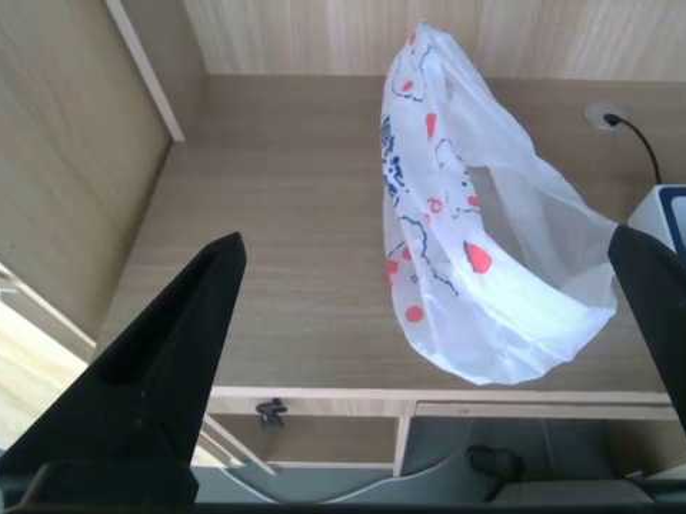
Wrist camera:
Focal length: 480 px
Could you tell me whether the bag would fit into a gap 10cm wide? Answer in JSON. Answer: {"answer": false}
